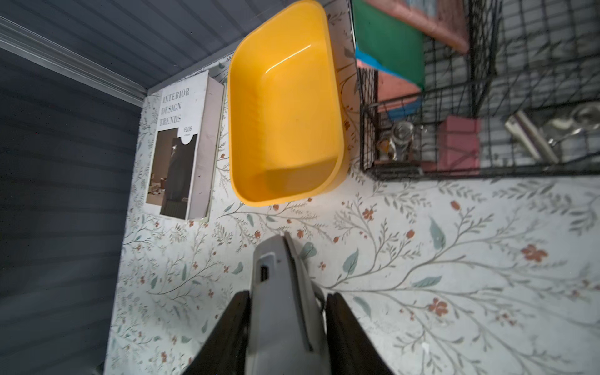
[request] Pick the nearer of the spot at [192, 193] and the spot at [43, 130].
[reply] the spot at [192, 193]
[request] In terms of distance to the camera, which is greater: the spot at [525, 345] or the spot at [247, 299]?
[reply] the spot at [525, 345]
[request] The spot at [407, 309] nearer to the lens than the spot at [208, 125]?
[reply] yes
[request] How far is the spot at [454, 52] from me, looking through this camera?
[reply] about 23 centimeters
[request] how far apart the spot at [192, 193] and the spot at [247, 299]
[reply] about 34 centimeters
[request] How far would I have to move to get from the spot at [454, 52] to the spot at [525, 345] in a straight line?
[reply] about 27 centimeters
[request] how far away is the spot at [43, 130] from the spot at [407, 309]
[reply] about 78 centimeters
